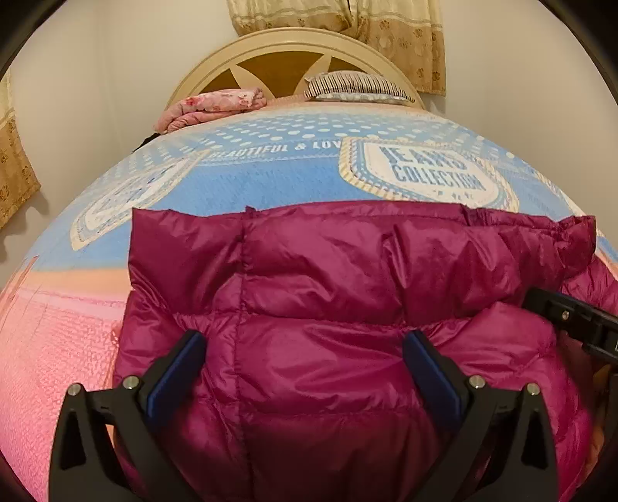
<question>Could you estimate how far pixel column 433, row 404 is from the camera? Report lengths in inches. Digits only.</question>
<answer>2.7</answer>
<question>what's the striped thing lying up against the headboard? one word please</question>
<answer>pillow</answer>
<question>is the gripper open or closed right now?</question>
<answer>the gripper is open, with its fingers spread apart.</answer>
<question>Please determine how far apart the magenta quilted puffer jacket at column 328, row 270 and the striped pillow at column 355, row 87 are. Report lengths in inches. Digits only.</question>
<answer>53.6</answer>
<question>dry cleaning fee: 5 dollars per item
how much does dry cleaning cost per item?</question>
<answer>it costs 5 dollars per item.</answer>
<question>Please report the distance between the lens and the folded pink floral cloth at column 216, row 105. Report lengths in inches. Digits only.</question>
<answer>35.3</answer>
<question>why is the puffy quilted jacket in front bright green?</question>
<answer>it's magenta, not green</answer>
